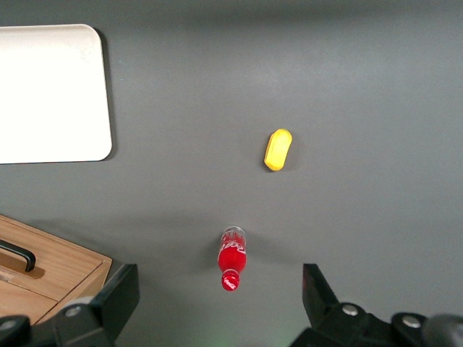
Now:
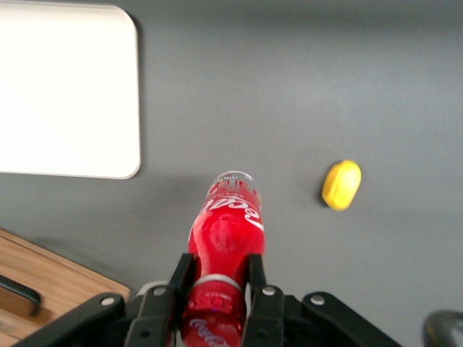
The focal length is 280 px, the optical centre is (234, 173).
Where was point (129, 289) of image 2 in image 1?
[112, 259]
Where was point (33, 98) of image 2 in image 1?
[23, 102]
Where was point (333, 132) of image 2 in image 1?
[268, 108]
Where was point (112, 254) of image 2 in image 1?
[95, 229]
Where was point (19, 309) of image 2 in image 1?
[17, 266]
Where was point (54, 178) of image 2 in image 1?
[43, 166]
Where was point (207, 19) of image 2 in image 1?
[156, 28]
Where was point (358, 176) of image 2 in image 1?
[289, 140]
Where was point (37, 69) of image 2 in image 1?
[26, 78]
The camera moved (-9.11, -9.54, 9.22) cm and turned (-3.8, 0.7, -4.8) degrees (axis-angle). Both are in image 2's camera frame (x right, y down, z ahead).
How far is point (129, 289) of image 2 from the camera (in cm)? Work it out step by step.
Match in image 1: (112, 259)
Lens distortion: small
Corrected for the turn = (112, 259) rotated by (3.8, -0.7, 4.8) degrees = (104, 229)
Shift in y = 229 - 289 = -60 px
Pixels from centre = 229 - 173 = 56 px
Depth = (focal length * move down - pixels from centre * move ahead) / shift = (280 * (-9.54) - 56 * 9.22) / (-60) = (-2671.2 - 516.32) / (-60) = -3187.52 / (-60) = 53.1 cm
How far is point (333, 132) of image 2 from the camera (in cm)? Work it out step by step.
Match in image 1: (268, 108)
Lens distortion: small
Corrected for the turn = (268, 108) rotated by (3.8, -0.7, 4.8) degrees = (271, 91)
Shift in x = 271 - 333 = -62 px
Pixels from centre = 271 - 234 = 37 px
Depth = (focal length * move right - pixels from centre * move ahead) / shift = (280 * (-9.11) - 37 * 9.22) / (-62) = (-2550.8 - 341.14) / (-62) = -2891.94 / (-62) = 46.6 cm
